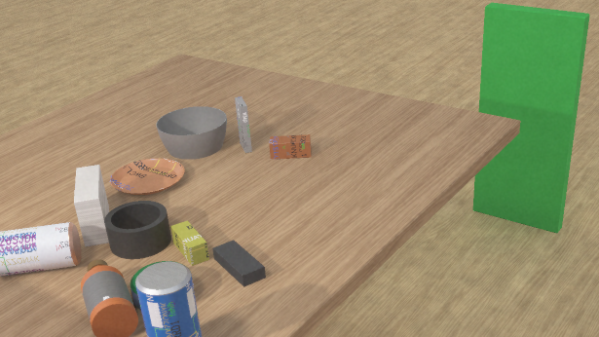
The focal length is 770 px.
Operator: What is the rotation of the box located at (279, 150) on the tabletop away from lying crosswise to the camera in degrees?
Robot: 1°
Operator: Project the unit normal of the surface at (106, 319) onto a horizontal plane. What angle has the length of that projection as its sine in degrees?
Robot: 90°
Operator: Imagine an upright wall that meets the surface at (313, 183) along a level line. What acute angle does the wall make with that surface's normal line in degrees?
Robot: 0°
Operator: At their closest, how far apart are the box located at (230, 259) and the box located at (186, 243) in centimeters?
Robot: 0.7 cm
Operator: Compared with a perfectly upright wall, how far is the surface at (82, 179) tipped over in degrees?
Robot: 90°
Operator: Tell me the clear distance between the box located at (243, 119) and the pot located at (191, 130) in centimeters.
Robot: 2.0 cm
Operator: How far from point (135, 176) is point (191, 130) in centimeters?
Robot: 19.1 cm
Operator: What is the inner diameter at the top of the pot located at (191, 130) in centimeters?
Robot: 13.2 cm
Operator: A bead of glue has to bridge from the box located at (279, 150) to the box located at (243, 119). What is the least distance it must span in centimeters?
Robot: 3.7 cm
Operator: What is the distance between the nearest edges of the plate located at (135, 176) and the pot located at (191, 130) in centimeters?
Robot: 2.4 cm
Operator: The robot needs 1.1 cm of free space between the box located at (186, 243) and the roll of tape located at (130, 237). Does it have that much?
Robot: No
